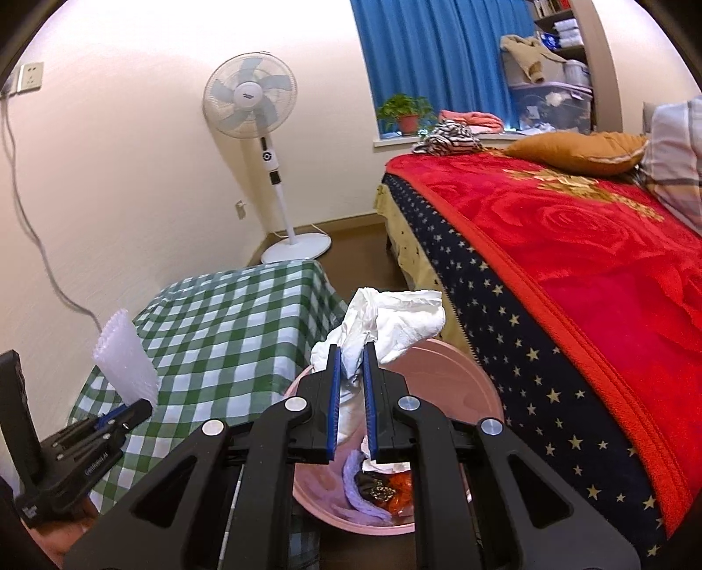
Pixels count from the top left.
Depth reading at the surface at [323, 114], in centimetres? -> 124.7 cm
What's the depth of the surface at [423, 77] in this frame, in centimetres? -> 158.6 cm
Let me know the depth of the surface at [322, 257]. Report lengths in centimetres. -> 137.9 cm
